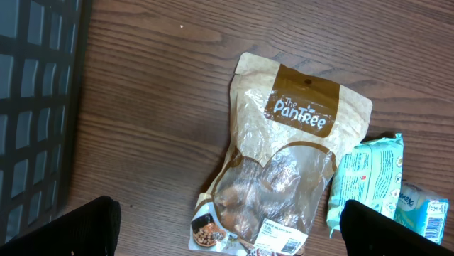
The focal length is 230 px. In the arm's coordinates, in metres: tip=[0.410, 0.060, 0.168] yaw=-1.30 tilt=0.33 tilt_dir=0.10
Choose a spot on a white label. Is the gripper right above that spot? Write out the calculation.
White label: pixel (279, 239)
Going straight down, the gripper lands at: (218, 138)
Offset right in the image ≈ 0.066 m
Offset up in the image ≈ -0.105 m
Image right, in the arm's axes = (cos(yaw), sin(yaw)) = (cos(-1.30), sin(-1.30)) = (0.267, -0.964)
Image up, in the arm's axes = (-sin(yaw), cos(yaw)) = (0.964, 0.267)
Move = offset right × image right + offset up × image up = 0.066 × (0.267, -0.964) + (-0.105) × (0.964, 0.267) = (-0.084, -0.092) m
Goal = tip + move = (0.410, 0.060) + (-0.084, -0.092) = (0.326, -0.032) m
Length of the move = √((-0.084)² + (-0.092)²) = 0.125 m
Lined up (within 0.02 m)? 0.125 ≥ 0.02, so no
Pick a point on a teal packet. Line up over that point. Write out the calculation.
Teal packet: pixel (367, 175)
Going straight down, the gripper lands at: (218, 138)
Offset right in the image ≈ 0.165 m
Offset up in the image ≈ -0.037 m
Image right, in the arm's axes = (cos(yaw), sin(yaw)) = (cos(-1.30), sin(-1.30)) = (0.267, -0.964)
Image up, in the arm's axes = (-sin(yaw), cos(yaw)) = (0.964, 0.267)
Move = offset right × image right + offset up × image up = 0.165 × (0.267, -0.964) + (-0.037) × (0.964, 0.267) = (0.008, -0.169) m
Goal = tip + move = (0.410, 0.060) + (0.008, -0.169) = (0.418, -0.109) m
Length of the move = √(0.008² + (-0.169)²) = 0.169 m
Lined up already (within 0.02 m)? 0.169 ≥ 0.02, so no
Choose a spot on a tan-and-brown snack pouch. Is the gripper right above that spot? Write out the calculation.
Tan-and-brown snack pouch: pixel (300, 116)
Going straight down, the gripper lands at: (218, 138)
Offset right in the image ≈ 0.082 m
Offset up in the image ≈ 0.028 m
Image right, in the arm's axes = (cos(yaw), sin(yaw)) = (cos(-1.30), sin(-1.30)) = (0.267, -0.964)
Image up, in the arm's axes = (-sin(yaw), cos(yaw)) = (0.964, 0.267)
Move = offset right × image right + offset up × image up = 0.082 × (0.267, -0.964) + 0.028 × (0.964, 0.267) = (0.049, -0.072) m
Goal = tip + move = (0.410, 0.060) + (0.049, -0.072) = (0.459, -0.012) m
Length of the move = √(0.049² + (-0.072)²) = 0.087 m
Lined up (within 0.02 m)? 0.087 ≥ 0.02, so no
